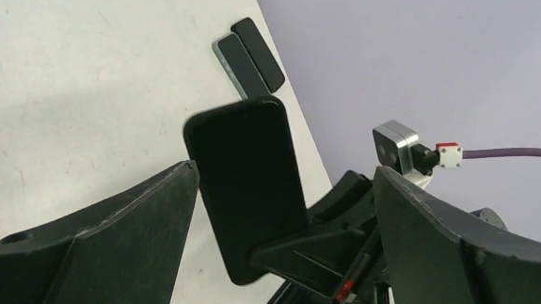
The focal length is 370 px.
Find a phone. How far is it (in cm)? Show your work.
Position in the image: (238, 143)
Edges: (205, 204), (298, 176)
Apparent span = √((298 − 205)² + (204 − 176)²) = 97 px
True span ≈ 7.2 cm
Distance = focal length × true span / apparent span = 370 × 7.2 / 97 = 27.5 cm
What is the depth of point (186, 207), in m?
0.139
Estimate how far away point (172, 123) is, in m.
0.505
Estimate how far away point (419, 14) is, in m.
0.731
